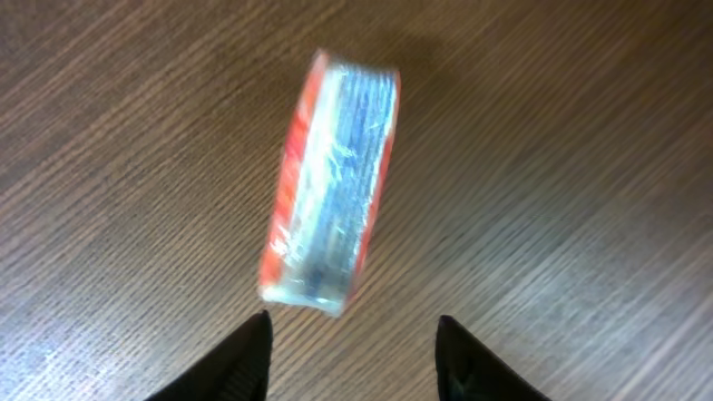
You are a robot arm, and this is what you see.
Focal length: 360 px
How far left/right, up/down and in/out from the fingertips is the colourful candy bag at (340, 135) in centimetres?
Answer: 0.4cm left, then 4.2cm up, then 3.9cm forward
